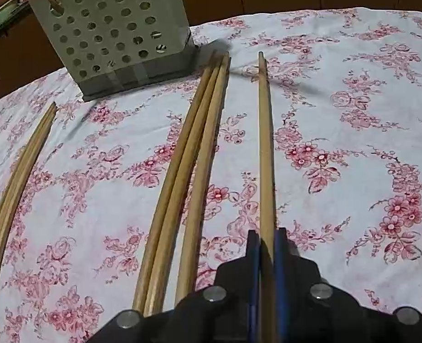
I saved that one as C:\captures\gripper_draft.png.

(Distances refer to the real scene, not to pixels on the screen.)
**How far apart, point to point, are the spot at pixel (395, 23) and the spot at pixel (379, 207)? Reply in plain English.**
Close to 0.248 m.

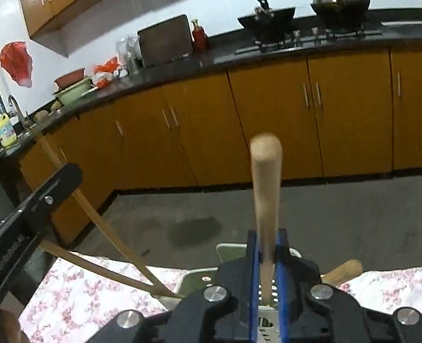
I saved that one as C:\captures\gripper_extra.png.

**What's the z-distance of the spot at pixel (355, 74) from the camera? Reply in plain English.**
The spot at pixel (355, 74) sits about 1.069 m away.

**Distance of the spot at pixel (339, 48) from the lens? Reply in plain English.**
Roughly 1.035 m from the viewpoint.

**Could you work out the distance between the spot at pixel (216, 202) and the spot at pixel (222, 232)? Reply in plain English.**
That's roughly 0.276 m.

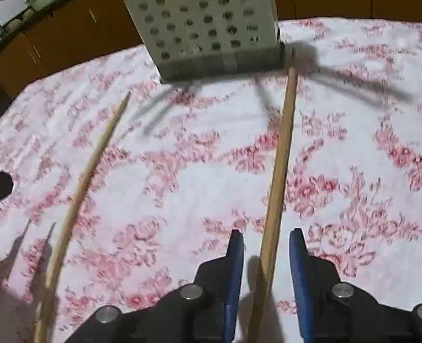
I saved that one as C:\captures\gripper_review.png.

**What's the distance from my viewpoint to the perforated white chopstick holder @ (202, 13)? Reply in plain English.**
I'd estimate 0.217 m.

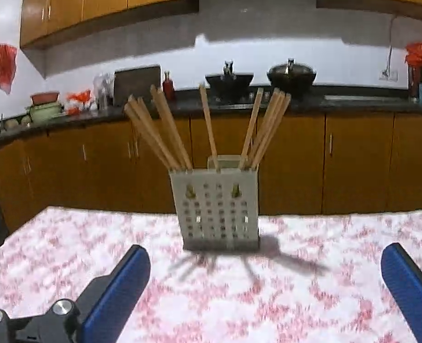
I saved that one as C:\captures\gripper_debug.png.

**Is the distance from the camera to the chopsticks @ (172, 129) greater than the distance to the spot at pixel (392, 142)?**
no

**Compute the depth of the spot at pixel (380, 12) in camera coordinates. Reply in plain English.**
The camera is 1.598 m from the spot at pixel (380, 12).

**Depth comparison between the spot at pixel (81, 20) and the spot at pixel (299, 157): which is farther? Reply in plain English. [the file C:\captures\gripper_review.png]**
The spot at pixel (81, 20), it's more distant.

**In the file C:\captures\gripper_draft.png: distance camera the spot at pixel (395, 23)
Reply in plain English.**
That's 0.234 m.

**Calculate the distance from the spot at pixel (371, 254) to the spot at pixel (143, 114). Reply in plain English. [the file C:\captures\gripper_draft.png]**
Around 0.197 m, point to point.

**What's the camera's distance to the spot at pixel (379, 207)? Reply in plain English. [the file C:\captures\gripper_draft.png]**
Looks like 0.123 m.

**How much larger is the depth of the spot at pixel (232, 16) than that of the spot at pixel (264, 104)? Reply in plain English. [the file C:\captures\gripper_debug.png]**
The spot at pixel (232, 16) is 0.357 m farther back.

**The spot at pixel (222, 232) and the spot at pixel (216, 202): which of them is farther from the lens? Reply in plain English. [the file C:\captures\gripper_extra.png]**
The spot at pixel (216, 202) is more distant.

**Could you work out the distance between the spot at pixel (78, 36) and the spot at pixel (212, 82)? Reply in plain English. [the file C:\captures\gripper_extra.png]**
1.661 m or so.

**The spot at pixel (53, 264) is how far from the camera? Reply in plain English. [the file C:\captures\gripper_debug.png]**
Looks like 0.438 m.

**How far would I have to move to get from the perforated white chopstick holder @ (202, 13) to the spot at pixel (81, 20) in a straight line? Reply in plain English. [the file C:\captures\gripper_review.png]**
Estimated: 1.748 m.

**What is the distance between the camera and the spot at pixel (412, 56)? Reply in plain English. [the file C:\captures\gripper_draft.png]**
The camera is 0.193 m from the spot at pixel (412, 56).

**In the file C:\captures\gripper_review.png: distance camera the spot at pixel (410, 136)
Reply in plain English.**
Looks like 0.154 m.

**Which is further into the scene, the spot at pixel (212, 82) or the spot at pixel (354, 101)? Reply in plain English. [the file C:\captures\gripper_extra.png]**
the spot at pixel (212, 82)

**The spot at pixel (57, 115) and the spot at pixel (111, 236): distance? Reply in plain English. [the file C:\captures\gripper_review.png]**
Somewhere around 0.252 m.

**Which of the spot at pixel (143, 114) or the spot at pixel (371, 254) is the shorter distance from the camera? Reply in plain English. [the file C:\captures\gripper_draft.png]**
The spot at pixel (371, 254) is in front.

